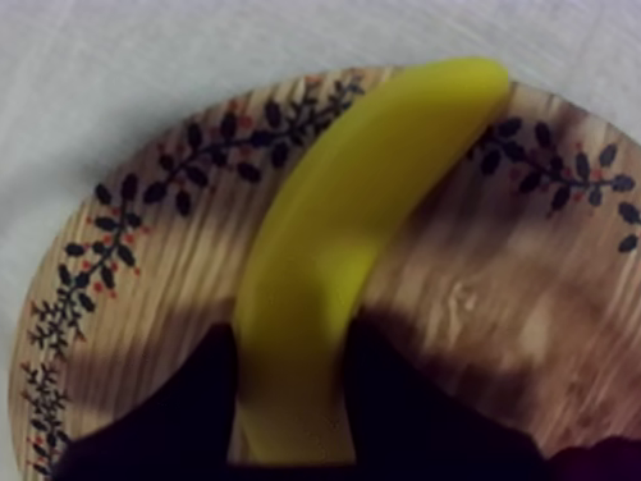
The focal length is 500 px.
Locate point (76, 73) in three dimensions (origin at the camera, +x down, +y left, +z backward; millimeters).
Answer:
(-63, 91, -162)

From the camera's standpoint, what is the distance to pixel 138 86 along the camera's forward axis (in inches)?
6.32

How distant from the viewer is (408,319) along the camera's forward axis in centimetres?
16.4

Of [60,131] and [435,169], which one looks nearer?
[435,169]

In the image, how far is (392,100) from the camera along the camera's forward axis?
0.448 feet

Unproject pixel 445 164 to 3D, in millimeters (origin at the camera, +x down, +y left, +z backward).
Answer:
(-22, -37, -143)

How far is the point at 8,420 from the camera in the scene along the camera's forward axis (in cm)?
18.2

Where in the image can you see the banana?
[352, 244]

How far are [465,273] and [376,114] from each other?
0.199 ft

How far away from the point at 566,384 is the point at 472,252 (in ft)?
0.208

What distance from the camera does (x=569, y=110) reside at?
0.466 feet

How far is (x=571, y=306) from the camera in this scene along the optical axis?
0.155m

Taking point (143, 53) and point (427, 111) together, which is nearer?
point (427, 111)

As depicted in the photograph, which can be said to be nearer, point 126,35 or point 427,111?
point 427,111

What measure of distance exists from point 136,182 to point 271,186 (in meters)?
0.045

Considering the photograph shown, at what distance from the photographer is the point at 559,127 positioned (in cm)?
14.4

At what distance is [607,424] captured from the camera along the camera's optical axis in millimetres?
160

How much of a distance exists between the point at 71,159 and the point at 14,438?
121 millimetres
